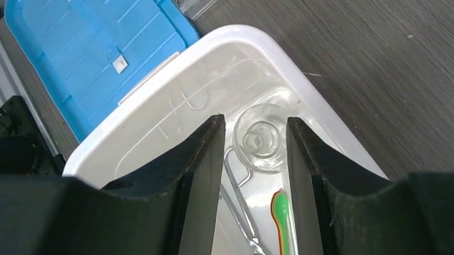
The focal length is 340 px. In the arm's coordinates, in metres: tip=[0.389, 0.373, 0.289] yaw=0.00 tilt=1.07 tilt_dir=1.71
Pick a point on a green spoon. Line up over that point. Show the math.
Green spoon: at (280, 201)
Where the gripper would land: (313, 136)
Offset right in the image ≈ -0.042 m
Offset up in the image ≈ -0.077 m
Image right, in the arm's axes = (cos(yaw), sin(yaw)) = (cos(0.00), sin(0.00)) = (1.000, 0.000)
Image up, in the arm's axes = (-sin(yaw), cos(yaw)) = (0.000, 1.000)
Move = offset right × image right + offset up × image up = -0.042 × (1.000, 0.000) + (-0.077) × (0.000, 1.000) = (-0.042, -0.077) m
Target = tip + move = (0.389, 0.373) + (-0.042, -0.077) = (0.347, 0.296) m
Distance to move = √((-0.042)² + (-0.077)²) = 0.088 m
Lined up before the move (within 0.02 m)? 0.088 ≥ 0.02, so no
